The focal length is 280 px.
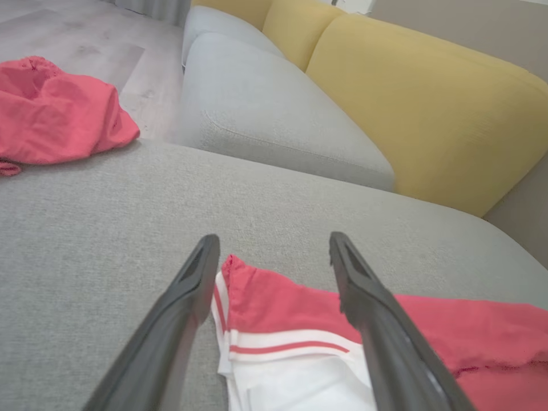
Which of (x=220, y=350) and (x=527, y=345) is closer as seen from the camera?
(x=220, y=350)

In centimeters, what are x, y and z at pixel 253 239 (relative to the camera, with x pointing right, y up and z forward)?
(-2.0, -3.3, 26.9)

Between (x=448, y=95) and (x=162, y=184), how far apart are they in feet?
2.519

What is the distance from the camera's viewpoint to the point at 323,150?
667mm

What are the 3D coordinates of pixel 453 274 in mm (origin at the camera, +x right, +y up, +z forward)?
(229, -89, 349)

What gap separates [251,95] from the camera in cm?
72.5

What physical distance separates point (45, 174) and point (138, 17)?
10.730ft

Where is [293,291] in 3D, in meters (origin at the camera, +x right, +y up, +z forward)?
(0.014, -0.063, 0.201)

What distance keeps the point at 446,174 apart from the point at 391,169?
0.137 metres

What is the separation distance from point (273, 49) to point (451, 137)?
4.264ft

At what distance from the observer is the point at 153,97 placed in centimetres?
138.6

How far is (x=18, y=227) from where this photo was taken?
195 millimetres

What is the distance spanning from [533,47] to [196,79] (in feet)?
3.362

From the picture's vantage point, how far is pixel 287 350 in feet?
0.580

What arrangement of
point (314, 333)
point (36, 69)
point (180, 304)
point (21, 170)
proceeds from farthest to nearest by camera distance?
point (36, 69), point (21, 170), point (314, 333), point (180, 304)

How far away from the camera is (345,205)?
39.7 centimetres

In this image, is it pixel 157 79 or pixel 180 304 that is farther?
pixel 157 79

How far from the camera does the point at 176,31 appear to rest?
285.0cm

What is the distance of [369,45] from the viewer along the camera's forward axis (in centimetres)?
107.9

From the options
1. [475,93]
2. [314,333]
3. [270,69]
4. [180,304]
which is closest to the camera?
[180,304]

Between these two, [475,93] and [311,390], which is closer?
[311,390]

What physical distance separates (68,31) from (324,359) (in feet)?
7.664

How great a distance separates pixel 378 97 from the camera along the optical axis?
96.9 centimetres
